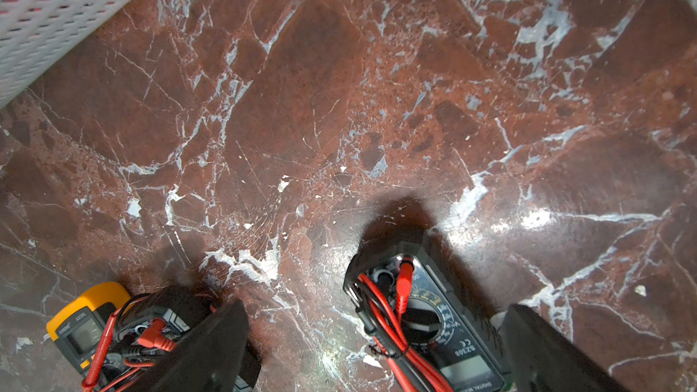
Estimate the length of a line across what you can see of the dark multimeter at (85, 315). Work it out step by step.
True span: about 8.0 cm
Opposite edges: (63, 354), (104, 283)
Apparent span = sqrt((104 - 63)^2 + (354 - 283)^2) = 82 px
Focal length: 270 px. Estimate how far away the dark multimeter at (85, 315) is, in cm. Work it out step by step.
Distance = focal length * true span / apparent span = 270 * 8.0 / 82 = 26.3 cm
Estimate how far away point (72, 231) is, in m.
0.282
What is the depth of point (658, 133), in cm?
14.5
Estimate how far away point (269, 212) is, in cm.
21.8
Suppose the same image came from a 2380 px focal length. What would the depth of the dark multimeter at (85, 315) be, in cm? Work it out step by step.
Distance = focal length * true span / apparent span = 2380 * 8.0 / 82 = 232.2 cm
